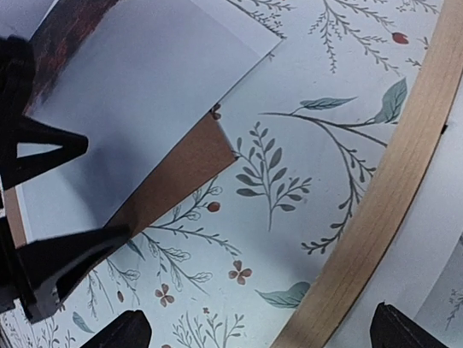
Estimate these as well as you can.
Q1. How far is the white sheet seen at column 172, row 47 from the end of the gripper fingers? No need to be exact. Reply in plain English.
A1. Distance from the fingertips to the white sheet seen at column 172, row 47: 19 cm.

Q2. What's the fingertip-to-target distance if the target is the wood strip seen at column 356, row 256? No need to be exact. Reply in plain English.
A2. Straight-line range from the fingertips to the wood strip seen at column 356, row 256: 4 cm.

